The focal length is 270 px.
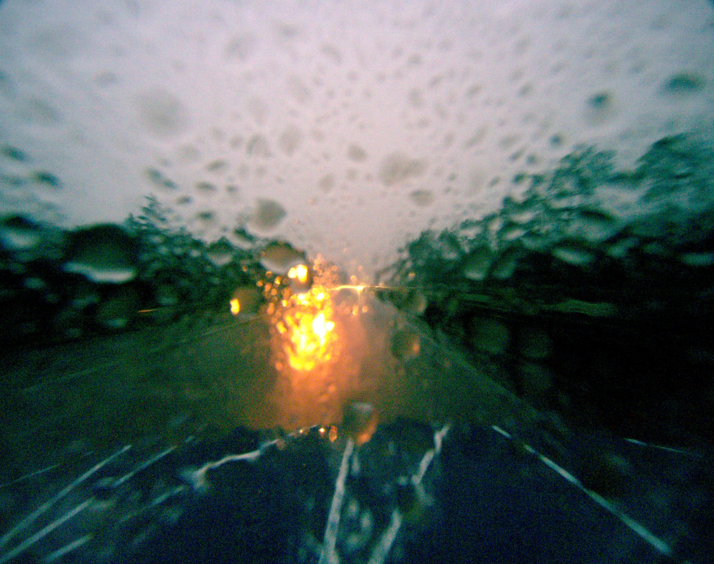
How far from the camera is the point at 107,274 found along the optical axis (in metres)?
25.2

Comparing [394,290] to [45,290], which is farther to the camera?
[394,290]

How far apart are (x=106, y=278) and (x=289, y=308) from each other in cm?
1509

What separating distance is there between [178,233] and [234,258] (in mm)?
39805

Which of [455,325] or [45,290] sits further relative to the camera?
[45,290]

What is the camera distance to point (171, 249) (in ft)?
227

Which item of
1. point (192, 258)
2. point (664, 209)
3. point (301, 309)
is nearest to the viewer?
point (301, 309)

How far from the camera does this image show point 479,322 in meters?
9.59

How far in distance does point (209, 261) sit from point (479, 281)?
2455 inches

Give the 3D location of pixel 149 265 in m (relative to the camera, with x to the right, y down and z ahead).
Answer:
(-19.83, -1.56, 26.01)

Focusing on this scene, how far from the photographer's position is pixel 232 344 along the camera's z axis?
8249 millimetres

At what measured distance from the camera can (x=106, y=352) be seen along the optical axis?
7.80 meters

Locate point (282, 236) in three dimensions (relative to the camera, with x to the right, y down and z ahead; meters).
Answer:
(-14.27, -8.69, 52.70)

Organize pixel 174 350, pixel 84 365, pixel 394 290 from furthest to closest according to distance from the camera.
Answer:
pixel 394 290, pixel 174 350, pixel 84 365

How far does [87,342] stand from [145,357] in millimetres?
4386

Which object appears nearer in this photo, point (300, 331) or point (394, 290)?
point (300, 331)

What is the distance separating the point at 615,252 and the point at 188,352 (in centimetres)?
4958

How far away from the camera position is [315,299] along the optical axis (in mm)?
19389

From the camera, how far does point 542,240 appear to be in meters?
43.8

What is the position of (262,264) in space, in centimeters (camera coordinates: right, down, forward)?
(-1758, -310, 5054)

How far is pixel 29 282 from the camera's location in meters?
19.1

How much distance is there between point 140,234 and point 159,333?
7133cm

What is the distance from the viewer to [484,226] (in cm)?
6642
